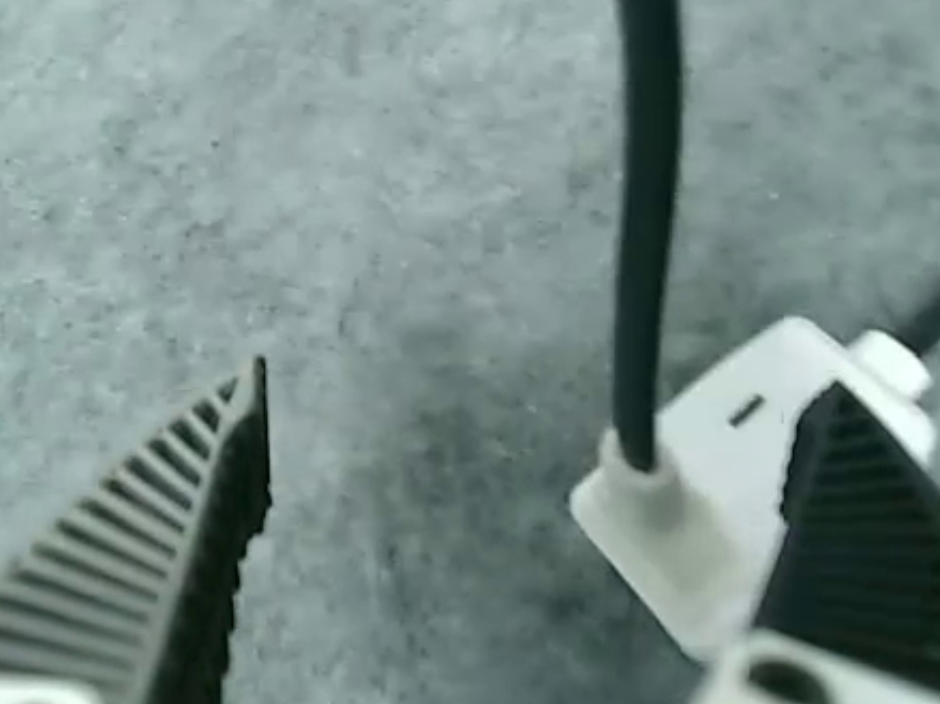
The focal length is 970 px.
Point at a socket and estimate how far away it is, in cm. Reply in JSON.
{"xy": [726, 486], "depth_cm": 15.4}
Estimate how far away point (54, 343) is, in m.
0.200
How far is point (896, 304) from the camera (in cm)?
15.9
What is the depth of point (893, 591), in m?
0.085
